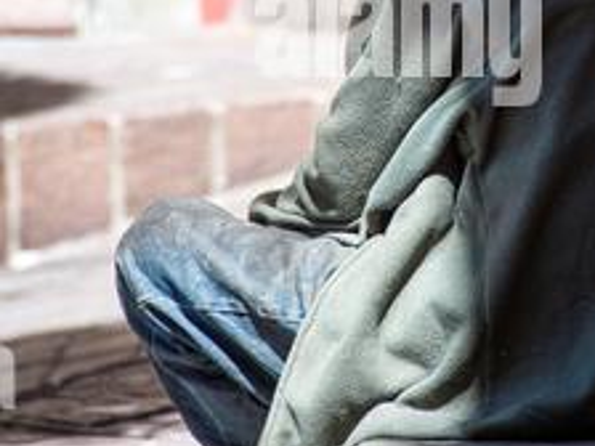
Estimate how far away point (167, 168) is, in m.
13.26
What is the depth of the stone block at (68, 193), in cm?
1295.3
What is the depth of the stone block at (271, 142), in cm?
1357.0
